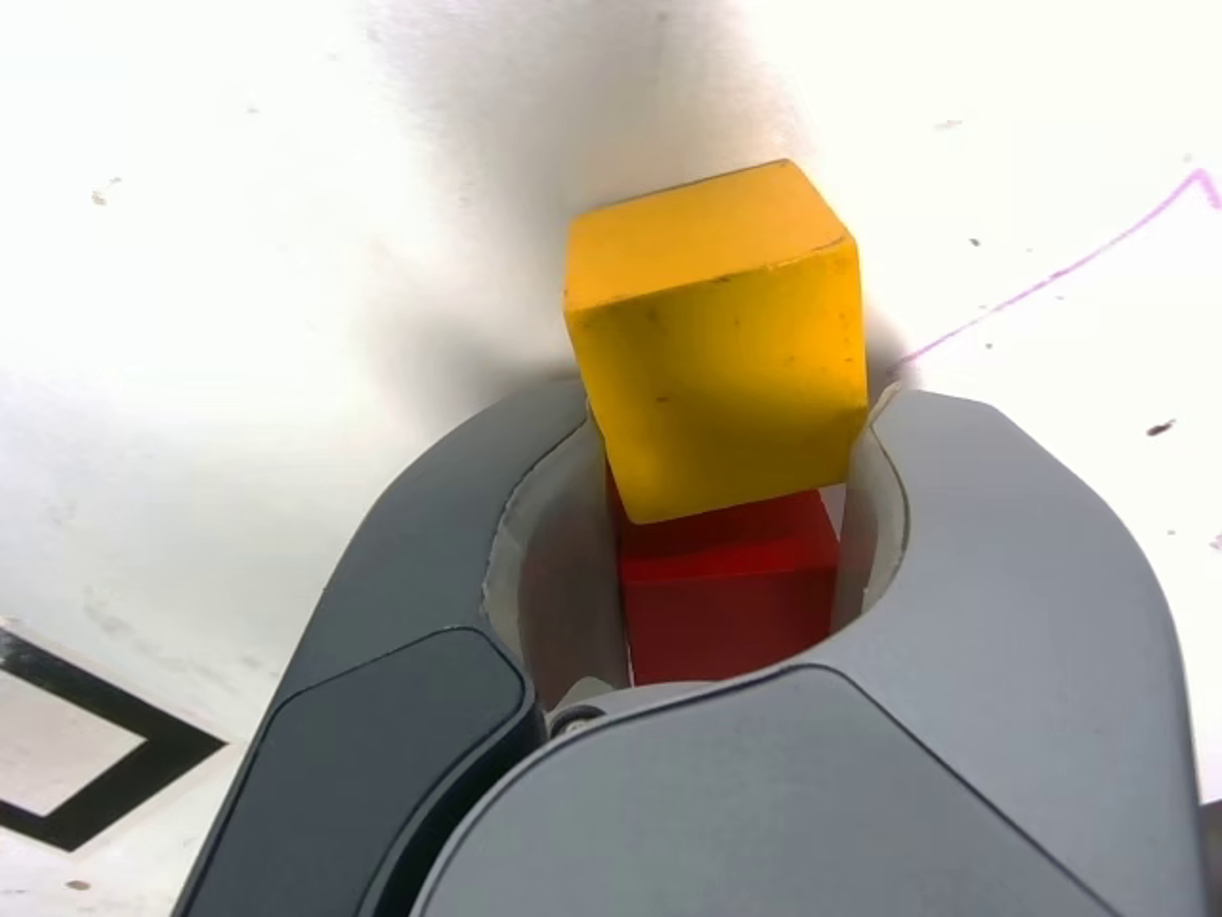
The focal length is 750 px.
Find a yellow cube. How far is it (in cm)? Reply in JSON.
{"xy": [715, 287], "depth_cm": 9.4}
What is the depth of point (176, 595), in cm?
19.2
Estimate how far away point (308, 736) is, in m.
0.068
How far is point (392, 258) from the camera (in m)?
0.139
